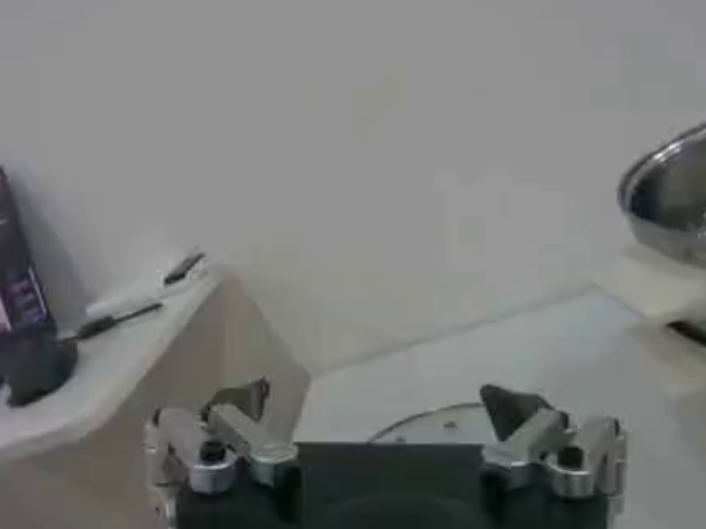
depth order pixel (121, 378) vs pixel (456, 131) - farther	pixel (456, 131)
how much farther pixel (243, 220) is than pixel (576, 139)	103 mm
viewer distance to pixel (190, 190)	755 mm
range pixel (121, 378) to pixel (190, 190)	314 mm
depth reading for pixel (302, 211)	742 mm
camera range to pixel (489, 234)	713 mm
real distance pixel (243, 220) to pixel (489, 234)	335 mm
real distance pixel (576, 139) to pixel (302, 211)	358 mm
